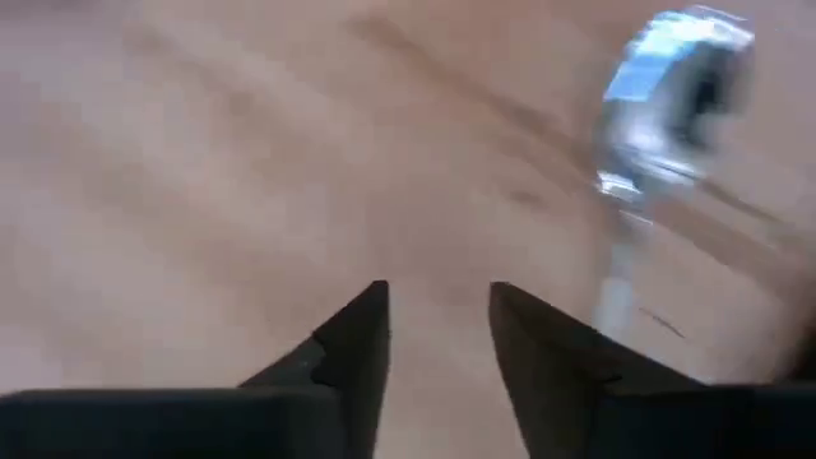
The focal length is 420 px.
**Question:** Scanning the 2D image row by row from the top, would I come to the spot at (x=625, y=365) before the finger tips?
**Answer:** No.

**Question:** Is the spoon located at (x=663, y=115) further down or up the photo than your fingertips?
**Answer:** In the photo, the spoon located at (x=663, y=115) appears further up.

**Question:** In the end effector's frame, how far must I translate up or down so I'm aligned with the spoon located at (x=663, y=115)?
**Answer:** In the tool frame, the vertical correction needed to align with the spoon located at (x=663, y=115) is 0.043 m up.

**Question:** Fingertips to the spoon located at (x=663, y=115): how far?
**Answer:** The spoon located at (x=663, y=115) sits 0.104 m from the gripper's fingertips.

